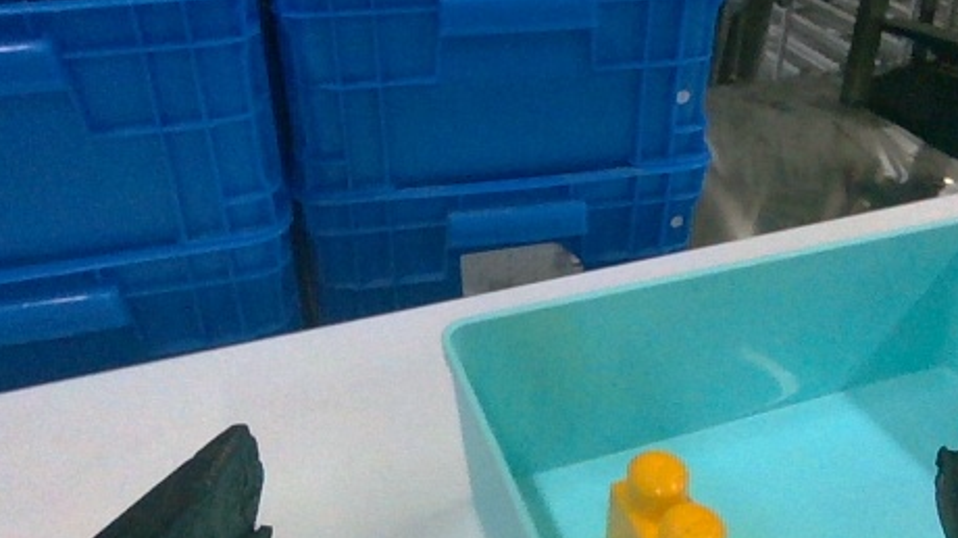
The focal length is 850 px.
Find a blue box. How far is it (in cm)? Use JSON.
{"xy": [386, 251], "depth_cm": 62.2}
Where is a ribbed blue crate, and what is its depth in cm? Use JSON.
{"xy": [515, 67], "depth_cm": 57.7}
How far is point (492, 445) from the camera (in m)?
0.31
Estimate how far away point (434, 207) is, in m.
0.61
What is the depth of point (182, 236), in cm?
53.1
